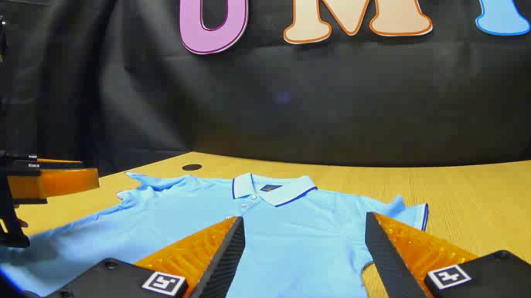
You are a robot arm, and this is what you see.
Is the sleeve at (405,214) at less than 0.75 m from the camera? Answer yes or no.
yes
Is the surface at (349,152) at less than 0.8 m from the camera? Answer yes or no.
yes
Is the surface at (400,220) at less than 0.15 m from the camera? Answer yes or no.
no
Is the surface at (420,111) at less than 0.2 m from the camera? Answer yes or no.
no
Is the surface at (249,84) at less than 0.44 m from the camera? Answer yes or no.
no
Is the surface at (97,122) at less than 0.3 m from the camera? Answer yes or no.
no
